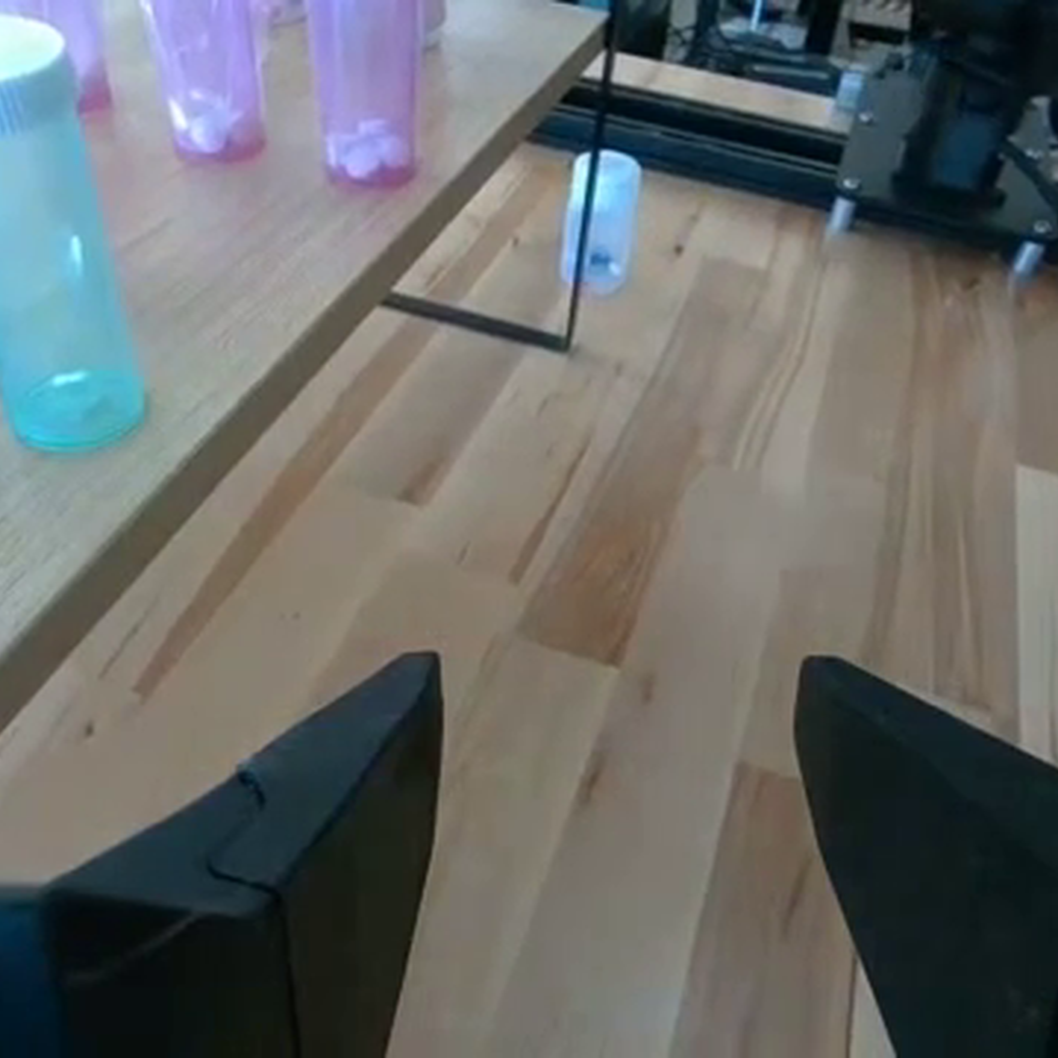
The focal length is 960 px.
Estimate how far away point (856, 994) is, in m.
0.251
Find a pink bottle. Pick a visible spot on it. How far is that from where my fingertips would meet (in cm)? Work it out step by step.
Where the fingertips would meet: at (638, 703), depth: about 11.0 cm
Pink bottle: at (233, 133), depth: about 23.5 cm
Forward = object depth - fingertip depth = 23.5 - 11.0 = 12.5 cm
Right of the fingertips: about -8.9 cm
Down from the fingertips: about -11.9 cm
Distance = sqrt(forward^2 + right^2 + down^2) = sqrt(12.5^2 + (-8.9)^2 + (-11.9)^2) = 19.4 cm
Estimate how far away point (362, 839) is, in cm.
7.1
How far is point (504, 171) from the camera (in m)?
0.561
